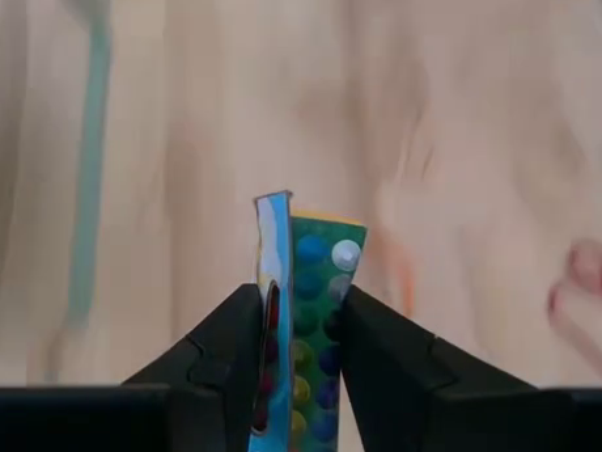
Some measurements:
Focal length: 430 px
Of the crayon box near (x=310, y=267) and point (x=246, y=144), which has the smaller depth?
crayon box near (x=310, y=267)
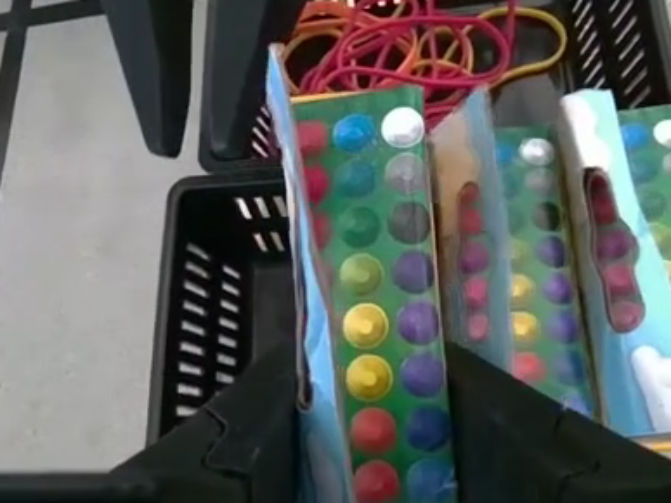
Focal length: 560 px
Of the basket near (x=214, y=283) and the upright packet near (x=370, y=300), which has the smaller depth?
upright packet
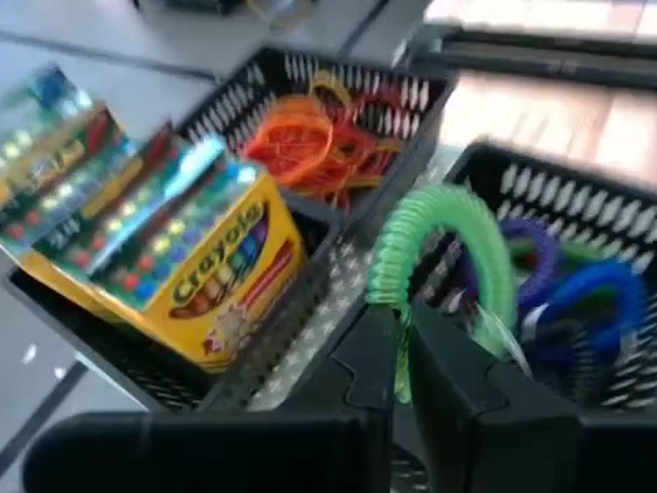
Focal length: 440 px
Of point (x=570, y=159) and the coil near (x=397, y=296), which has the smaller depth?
coil near (x=397, y=296)
